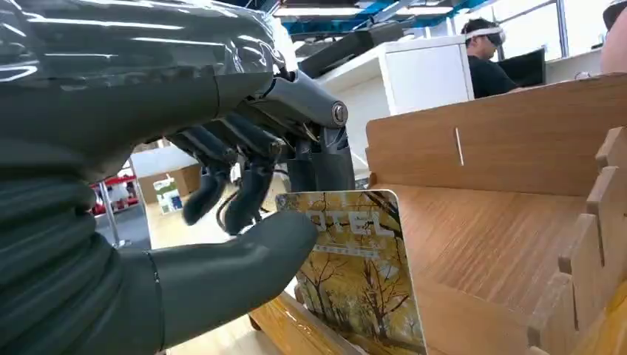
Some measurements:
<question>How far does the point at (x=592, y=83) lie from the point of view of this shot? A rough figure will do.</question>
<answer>15 centimeters</answer>
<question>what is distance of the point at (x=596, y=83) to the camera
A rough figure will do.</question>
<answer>15 centimeters</answer>
